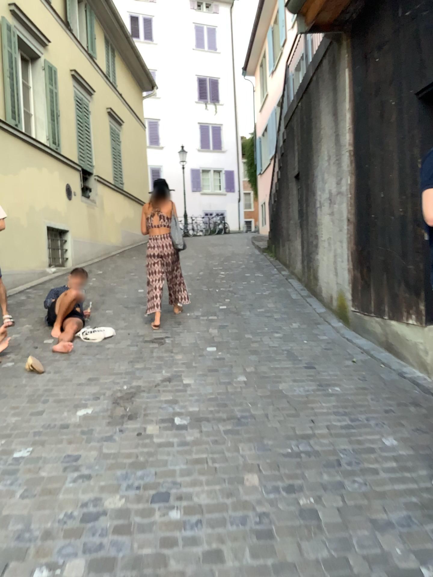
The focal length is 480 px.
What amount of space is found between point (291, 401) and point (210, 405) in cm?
56

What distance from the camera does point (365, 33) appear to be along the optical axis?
4.46 meters

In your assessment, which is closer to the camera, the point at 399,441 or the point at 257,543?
the point at 257,543

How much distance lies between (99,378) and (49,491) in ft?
5.01

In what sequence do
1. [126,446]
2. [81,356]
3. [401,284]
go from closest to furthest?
[126,446] < [401,284] < [81,356]

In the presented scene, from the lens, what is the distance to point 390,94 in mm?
3943

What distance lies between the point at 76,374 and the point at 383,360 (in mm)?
2570

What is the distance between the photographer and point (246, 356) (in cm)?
434

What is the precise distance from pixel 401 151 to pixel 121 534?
331 centimetres

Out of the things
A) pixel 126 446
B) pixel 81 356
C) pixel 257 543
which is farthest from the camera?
pixel 81 356

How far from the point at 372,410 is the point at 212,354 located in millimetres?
1629

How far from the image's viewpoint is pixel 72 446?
2715 mm

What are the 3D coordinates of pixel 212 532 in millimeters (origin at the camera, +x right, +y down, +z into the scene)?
(-15, 1033, 2002)

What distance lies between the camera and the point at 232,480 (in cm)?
238

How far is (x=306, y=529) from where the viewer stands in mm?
1989

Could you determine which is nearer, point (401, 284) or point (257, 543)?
point (257, 543)

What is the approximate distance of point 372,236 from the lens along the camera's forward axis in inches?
174

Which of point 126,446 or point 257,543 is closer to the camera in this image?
point 257,543

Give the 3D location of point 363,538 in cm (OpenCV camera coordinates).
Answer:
(59, 102, 193)

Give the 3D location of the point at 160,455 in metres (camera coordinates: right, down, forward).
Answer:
(-0.30, 0.94, 2.62)

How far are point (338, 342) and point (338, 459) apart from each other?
2239mm

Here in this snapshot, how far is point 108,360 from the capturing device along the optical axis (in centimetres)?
422

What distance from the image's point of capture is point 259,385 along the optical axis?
364 centimetres
